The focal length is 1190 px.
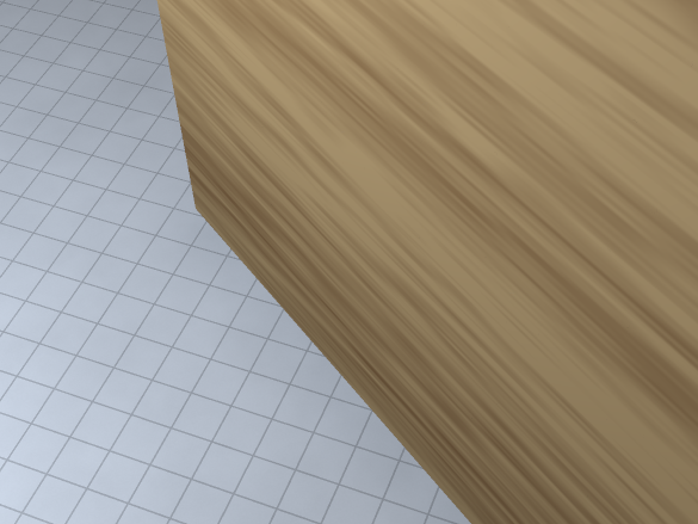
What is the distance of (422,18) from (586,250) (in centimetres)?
9.2

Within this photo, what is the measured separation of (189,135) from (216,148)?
0.116 feet

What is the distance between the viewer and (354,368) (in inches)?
23.69

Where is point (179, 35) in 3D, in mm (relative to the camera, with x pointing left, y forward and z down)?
(84, 588, -112)

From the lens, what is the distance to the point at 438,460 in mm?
563

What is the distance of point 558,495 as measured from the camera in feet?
1.542

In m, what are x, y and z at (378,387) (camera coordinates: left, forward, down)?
(-0.015, 0.585, 0.062)

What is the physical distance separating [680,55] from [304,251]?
31.1cm

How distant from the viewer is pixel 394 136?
17.46 inches

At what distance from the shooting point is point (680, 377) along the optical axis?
35.9 centimetres

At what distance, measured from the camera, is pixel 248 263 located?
669mm

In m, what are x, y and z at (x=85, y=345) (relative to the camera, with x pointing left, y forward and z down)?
(0.143, 0.642, 0.045)

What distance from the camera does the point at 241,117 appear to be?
56.9 centimetres

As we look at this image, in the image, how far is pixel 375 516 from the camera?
0.571 meters

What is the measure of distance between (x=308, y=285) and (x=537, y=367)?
7.57 inches

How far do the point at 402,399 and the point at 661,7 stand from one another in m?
0.307

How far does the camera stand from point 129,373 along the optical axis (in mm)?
630

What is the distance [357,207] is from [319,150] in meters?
0.030
